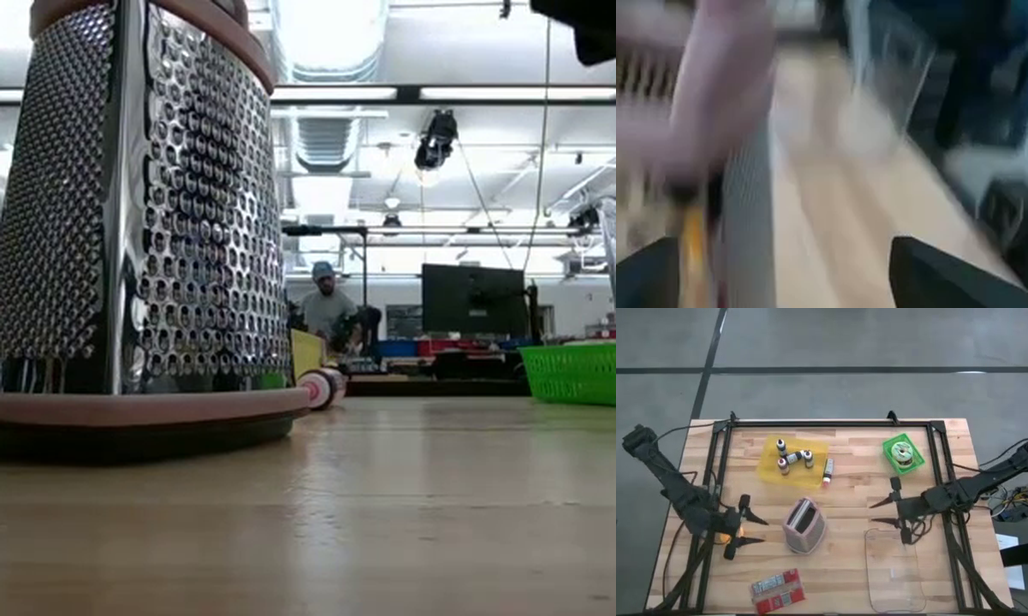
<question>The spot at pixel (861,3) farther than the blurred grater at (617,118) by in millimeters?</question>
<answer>576</answer>
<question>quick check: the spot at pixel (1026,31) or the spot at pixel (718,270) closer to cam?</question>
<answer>spot at pixel (718,270)</answer>
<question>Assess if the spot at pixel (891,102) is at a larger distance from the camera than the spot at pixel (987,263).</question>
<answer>yes</answer>
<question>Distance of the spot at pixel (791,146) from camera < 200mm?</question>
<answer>no</answer>
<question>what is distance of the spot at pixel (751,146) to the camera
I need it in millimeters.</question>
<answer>172</answer>
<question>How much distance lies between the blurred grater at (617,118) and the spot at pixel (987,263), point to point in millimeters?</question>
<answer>349</answer>
